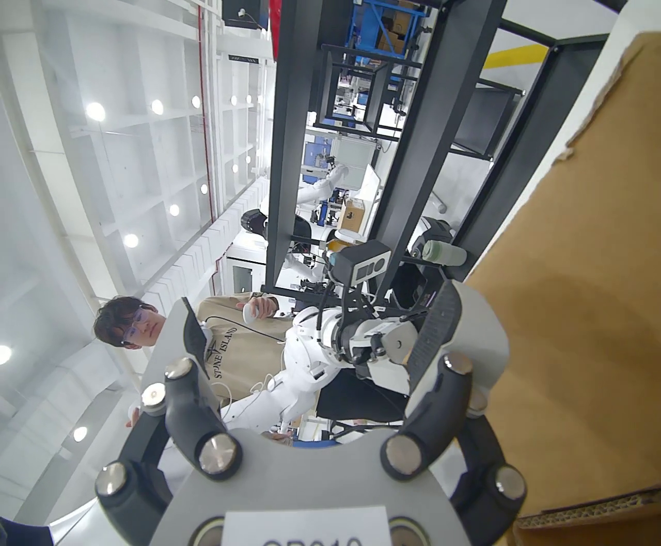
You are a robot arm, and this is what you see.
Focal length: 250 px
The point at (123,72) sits 300.1 centimeters from the camera.
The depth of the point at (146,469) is 6.3 centimeters.
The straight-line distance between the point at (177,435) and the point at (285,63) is 55.4 centimeters.
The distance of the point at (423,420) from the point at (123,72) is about 479.4 centimeters.
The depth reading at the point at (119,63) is 290.5 centimeters.
